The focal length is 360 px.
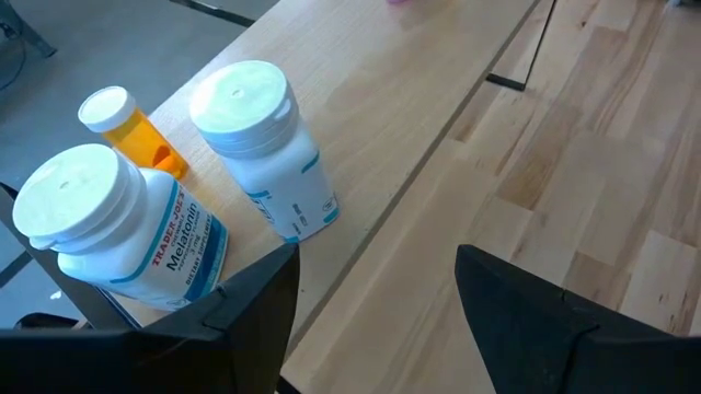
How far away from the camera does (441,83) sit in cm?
23.1

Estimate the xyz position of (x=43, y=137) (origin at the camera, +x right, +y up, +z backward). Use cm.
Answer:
(-162.5, 32.9, -183.9)

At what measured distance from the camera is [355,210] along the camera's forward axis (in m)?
0.194

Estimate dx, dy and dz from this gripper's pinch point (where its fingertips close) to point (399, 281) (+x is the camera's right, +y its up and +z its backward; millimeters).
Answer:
(32, -55, -211)

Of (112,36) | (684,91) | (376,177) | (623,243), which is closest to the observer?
(376,177)

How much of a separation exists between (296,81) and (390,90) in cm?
7.0

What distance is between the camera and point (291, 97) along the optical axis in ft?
0.444

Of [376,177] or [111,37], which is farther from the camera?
[111,37]

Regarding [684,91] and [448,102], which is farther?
[684,91]

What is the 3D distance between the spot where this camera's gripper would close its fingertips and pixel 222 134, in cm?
7.2

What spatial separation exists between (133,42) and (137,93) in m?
0.533

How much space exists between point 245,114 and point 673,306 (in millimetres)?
344

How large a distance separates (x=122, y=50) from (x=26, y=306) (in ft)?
5.147

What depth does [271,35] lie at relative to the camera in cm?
29.1

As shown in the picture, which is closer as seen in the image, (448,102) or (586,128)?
(448,102)

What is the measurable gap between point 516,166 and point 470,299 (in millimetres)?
305

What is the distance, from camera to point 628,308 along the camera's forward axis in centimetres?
28.0

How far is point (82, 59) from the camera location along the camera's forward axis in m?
2.170

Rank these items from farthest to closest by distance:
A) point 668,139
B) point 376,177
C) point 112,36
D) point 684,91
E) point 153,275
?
point 112,36, point 684,91, point 668,139, point 376,177, point 153,275

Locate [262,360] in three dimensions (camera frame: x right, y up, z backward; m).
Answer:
(-0.019, -0.033, -0.073)

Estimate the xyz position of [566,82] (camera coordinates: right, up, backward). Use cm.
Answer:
(24.8, 13.6, -40.8)

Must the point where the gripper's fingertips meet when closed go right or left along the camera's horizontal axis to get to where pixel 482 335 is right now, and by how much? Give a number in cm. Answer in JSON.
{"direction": "right", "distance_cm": 2.3}

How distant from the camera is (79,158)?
128mm

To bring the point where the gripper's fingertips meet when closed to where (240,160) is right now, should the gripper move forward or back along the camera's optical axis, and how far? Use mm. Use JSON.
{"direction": "forward", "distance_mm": 26}

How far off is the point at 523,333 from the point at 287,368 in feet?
0.879

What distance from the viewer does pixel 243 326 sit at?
0.205 feet

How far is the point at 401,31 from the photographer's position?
26.4 centimetres
